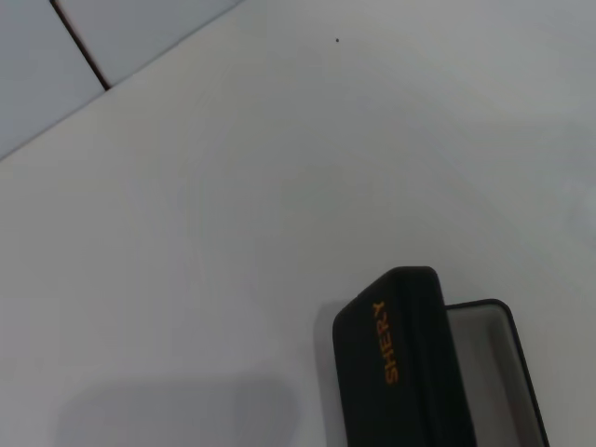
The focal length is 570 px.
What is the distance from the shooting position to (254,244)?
292 mm

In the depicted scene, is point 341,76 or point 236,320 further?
point 341,76

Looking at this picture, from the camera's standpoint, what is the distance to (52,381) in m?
0.27

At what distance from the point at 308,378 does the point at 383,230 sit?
0.08m

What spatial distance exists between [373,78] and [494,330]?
0.16m

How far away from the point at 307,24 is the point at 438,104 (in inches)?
3.83

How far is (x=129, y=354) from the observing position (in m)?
0.27

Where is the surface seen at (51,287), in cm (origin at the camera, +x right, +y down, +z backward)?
(-12.2, 3.1, -29.1)

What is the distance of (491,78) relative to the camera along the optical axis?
0.32m

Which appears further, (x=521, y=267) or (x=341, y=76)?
(x=341, y=76)

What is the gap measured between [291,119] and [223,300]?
11.2cm

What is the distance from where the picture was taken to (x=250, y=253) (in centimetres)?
29.1

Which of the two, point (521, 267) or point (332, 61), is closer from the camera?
point (521, 267)

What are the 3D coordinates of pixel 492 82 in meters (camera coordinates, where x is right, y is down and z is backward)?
(0.112, -0.081, -0.321)

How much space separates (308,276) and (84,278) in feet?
0.38

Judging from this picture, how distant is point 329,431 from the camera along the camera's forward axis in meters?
0.25

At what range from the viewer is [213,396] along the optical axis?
26.3cm

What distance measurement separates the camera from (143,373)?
0.884ft

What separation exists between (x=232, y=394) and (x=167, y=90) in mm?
182

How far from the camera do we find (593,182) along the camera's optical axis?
11.39 inches

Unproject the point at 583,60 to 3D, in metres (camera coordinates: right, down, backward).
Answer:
(0.163, -0.093, -0.320)
